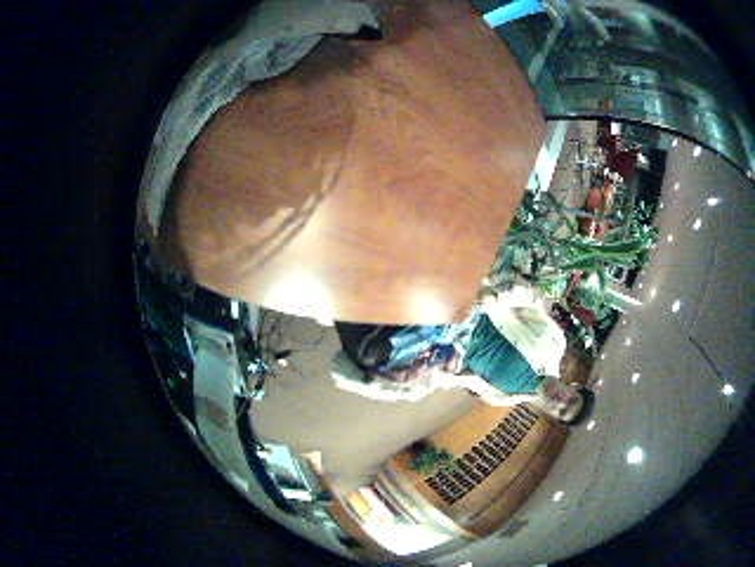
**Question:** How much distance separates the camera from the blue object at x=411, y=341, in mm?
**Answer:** 539mm

